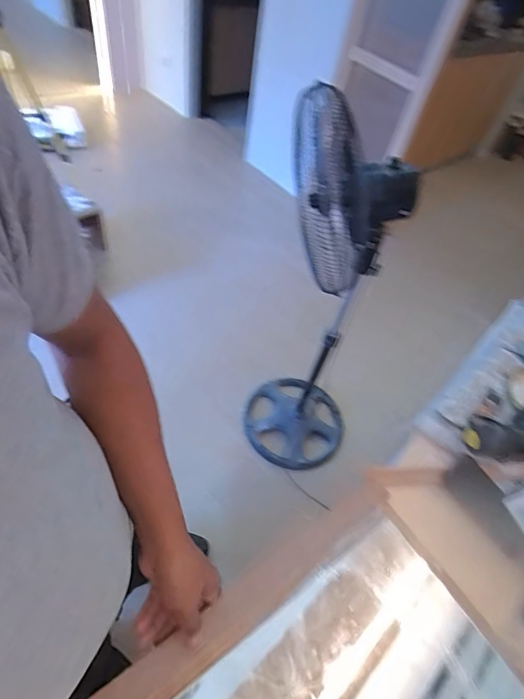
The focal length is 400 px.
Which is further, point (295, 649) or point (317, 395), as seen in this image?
point (317, 395)

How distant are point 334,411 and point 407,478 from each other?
3.331ft

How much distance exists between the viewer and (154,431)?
0.44m

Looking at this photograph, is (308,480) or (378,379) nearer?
(308,480)

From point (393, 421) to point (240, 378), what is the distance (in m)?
0.68

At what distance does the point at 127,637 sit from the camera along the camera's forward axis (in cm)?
45.1

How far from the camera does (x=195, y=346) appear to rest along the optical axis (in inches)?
75.17

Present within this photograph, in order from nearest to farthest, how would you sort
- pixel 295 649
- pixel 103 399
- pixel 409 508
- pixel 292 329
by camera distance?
pixel 103 399 < pixel 295 649 < pixel 409 508 < pixel 292 329

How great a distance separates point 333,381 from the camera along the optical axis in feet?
5.57

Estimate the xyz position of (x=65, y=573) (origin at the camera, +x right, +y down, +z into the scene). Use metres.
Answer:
(-0.132, 0.151, 0.266)

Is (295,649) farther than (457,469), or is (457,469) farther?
(457,469)

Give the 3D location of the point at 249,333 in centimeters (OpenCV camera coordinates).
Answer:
(-6.0, -7.5, 193.1)

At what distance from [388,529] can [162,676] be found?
0.35 meters

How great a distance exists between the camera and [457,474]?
25.98 inches

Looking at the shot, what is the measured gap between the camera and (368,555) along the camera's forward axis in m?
0.55

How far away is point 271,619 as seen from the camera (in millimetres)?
486

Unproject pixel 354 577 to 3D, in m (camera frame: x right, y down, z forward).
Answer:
(0.128, 0.315, 0.528)

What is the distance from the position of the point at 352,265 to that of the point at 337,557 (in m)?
0.70

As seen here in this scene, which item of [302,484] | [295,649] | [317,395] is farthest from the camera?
[317,395]

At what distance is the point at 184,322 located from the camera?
2059 millimetres

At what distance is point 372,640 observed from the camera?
4.499 feet

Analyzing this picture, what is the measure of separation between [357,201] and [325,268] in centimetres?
22.7

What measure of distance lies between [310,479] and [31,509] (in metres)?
1.33
